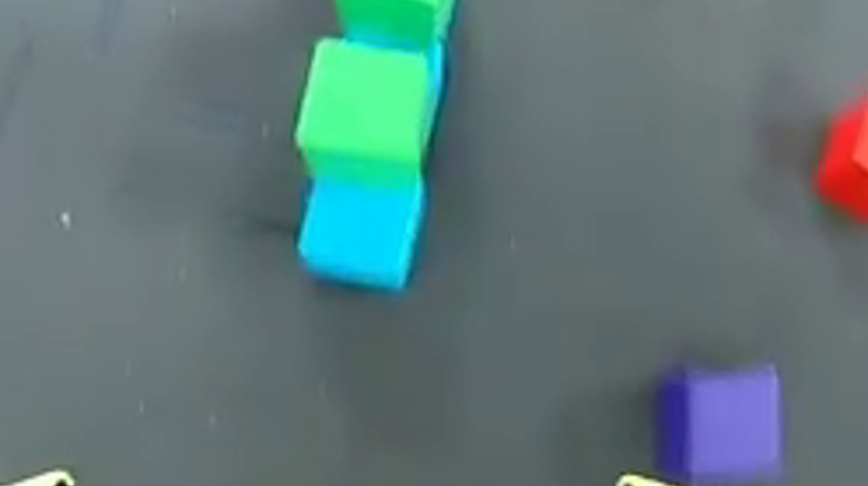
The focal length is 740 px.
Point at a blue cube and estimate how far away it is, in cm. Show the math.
Pixel: (358, 229)
Edges: (306, 216), (415, 240)
Span in the image = sqrt((415 - 306)^2 + (240 - 216)^2) = 112 px
Physical span: about 3.2 cm
Depth = focal length * physical span / span in the image = 740 * 3.2 / 112 = 21.1 cm
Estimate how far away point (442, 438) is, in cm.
21.8
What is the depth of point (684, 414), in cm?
18.7
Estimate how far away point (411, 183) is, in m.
0.208
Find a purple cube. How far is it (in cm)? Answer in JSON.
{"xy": [715, 414], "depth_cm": 18.2}
